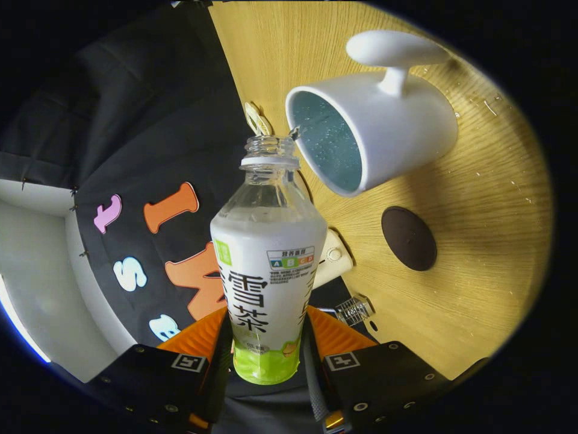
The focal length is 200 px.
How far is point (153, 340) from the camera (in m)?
0.823
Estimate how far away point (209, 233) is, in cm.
80.4
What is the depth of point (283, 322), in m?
0.095
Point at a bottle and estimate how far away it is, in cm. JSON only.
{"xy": [267, 283], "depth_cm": 8.4}
